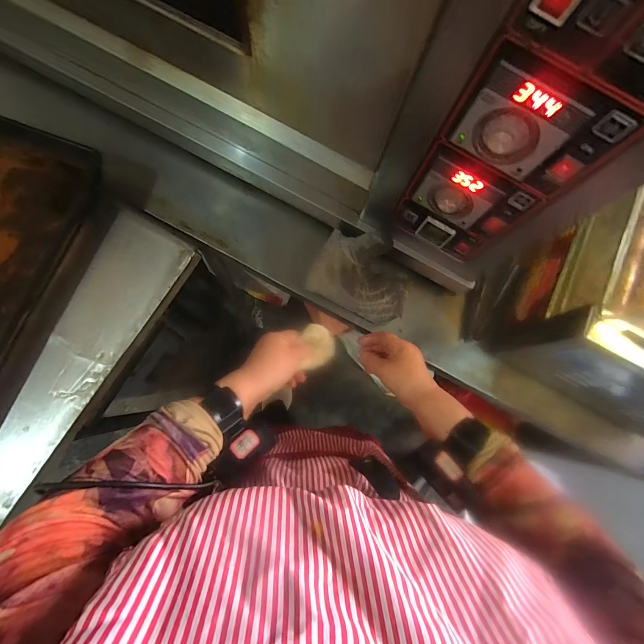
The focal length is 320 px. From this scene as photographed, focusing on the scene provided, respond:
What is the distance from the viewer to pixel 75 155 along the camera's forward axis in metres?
0.57

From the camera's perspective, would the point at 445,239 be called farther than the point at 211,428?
Yes

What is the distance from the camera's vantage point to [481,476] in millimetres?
329

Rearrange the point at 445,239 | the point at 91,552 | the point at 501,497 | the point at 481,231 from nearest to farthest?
1. the point at 91,552
2. the point at 501,497
3. the point at 481,231
4. the point at 445,239

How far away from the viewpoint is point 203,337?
1.16 m

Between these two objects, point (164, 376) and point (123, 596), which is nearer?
point (123, 596)

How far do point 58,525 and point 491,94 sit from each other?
1.620ft

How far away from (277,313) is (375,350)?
69.8cm

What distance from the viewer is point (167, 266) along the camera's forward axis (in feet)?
1.86

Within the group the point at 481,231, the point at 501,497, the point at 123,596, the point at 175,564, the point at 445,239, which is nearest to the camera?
the point at 123,596

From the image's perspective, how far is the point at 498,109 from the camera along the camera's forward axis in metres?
0.30

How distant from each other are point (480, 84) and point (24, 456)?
0.76 m

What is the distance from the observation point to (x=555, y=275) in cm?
56.5

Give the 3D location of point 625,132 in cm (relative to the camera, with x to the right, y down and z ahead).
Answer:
(25.7, -16.1, 27.0)

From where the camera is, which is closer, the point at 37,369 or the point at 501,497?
the point at 501,497

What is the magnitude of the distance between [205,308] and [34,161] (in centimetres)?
61.8

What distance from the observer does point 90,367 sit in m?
0.52

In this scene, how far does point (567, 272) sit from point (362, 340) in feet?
1.25

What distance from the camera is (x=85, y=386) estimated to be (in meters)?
0.52

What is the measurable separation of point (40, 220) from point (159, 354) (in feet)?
2.08

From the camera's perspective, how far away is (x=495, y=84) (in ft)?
0.92

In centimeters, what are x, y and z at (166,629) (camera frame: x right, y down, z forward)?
(-7.3, 14.5, 15.0)

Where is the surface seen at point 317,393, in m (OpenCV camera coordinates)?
(-0.018, 0.284, 1.263)
